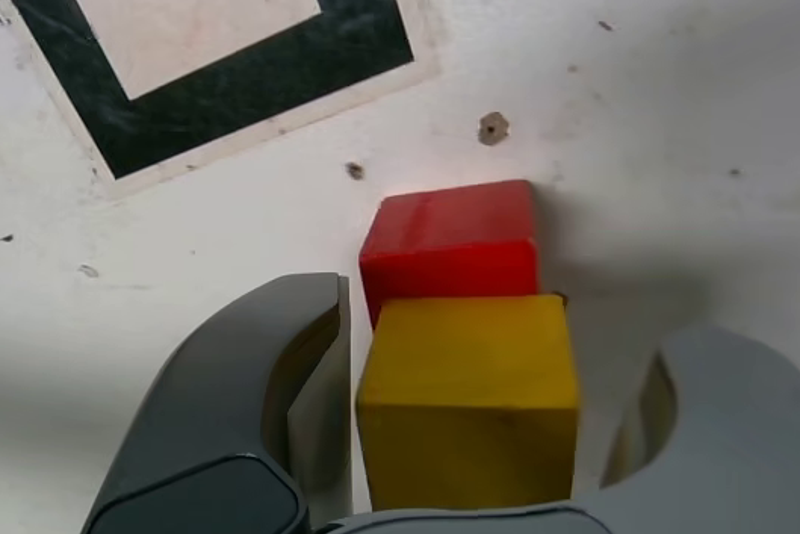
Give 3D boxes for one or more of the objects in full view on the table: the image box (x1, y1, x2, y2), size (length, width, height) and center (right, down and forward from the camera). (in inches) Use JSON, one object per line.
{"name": "red block", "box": [360, 180, 538, 327], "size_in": [1.6, 0.6, 1.6], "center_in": [0.5, -0.3, 6.1]}

